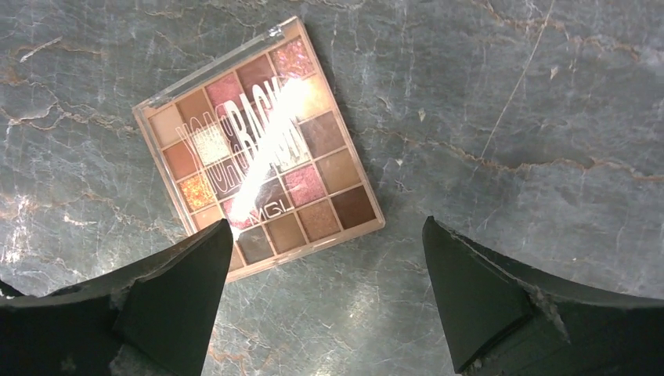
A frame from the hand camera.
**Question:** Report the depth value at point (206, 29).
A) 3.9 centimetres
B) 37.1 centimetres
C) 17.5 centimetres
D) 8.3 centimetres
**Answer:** C

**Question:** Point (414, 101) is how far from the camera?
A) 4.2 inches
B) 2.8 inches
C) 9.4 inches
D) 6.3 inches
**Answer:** D

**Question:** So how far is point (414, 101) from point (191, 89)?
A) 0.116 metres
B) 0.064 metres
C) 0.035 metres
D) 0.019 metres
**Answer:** A

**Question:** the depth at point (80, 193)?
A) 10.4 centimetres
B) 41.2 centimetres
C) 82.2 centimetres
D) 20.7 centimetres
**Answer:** D

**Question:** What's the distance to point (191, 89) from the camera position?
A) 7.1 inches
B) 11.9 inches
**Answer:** A

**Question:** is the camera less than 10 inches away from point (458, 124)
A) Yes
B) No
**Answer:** A

